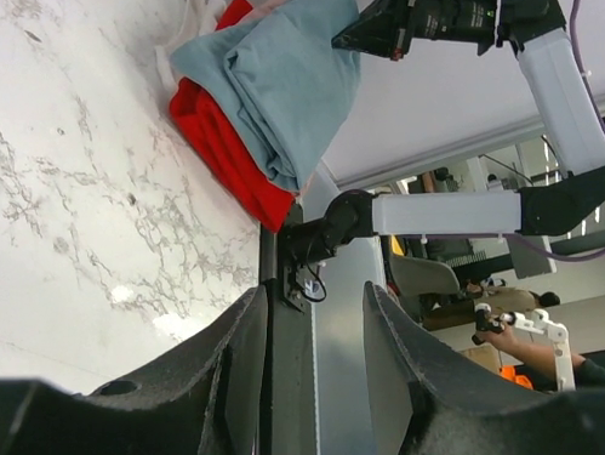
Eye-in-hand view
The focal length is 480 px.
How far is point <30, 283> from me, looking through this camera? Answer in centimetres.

32.6

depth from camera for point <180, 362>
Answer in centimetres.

8.6

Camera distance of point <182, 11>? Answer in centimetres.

63.5

